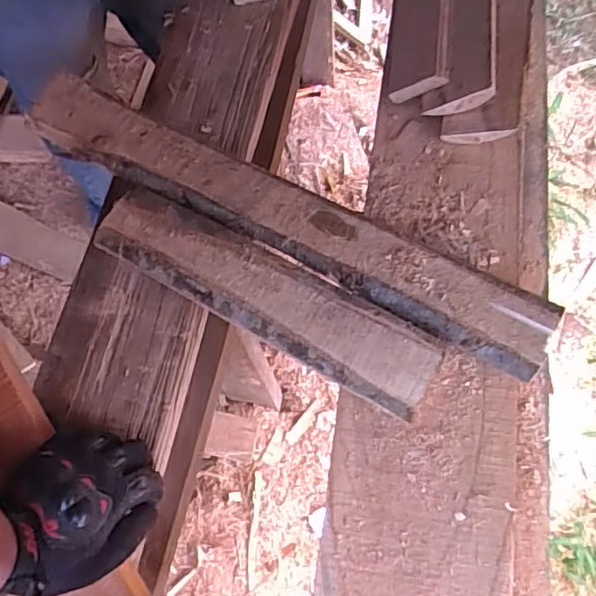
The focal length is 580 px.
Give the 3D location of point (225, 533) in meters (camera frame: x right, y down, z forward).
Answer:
(-0.146, 0.472, 1.166)

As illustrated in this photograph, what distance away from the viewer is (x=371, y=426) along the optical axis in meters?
0.56

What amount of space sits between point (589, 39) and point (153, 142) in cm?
176.3

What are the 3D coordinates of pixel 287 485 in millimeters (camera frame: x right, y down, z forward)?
(-21, 396, 1229)

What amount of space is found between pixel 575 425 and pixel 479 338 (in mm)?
1311

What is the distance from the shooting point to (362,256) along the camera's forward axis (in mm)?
597

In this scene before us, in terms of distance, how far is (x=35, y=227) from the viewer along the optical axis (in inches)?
55.38

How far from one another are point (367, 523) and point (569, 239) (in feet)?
4.79

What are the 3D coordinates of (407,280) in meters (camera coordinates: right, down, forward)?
(0.110, -0.018, 0.585)

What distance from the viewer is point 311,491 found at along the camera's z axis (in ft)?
4.08

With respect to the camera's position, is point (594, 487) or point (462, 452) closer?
point (462, 452)

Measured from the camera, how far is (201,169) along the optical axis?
658 millimetres

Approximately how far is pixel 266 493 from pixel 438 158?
2.663 ft

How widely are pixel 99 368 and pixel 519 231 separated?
46.6cm

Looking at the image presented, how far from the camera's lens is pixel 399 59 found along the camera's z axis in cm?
69.0

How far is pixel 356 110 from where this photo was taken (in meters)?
1.46

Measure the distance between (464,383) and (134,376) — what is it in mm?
334

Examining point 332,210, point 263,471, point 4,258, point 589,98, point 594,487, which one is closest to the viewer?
point 332,210

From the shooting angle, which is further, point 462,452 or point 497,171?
point 497,171

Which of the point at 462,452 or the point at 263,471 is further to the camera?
the point at 263,471

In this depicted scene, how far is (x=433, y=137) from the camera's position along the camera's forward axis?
65.9cm

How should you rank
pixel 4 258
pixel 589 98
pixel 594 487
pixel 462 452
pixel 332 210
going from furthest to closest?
1. pixel 589 98
2. pixel 594 487
3. pixel 4 258
4. pixel 332 210
5. pixel 462 452

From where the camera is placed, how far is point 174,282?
0.62 m
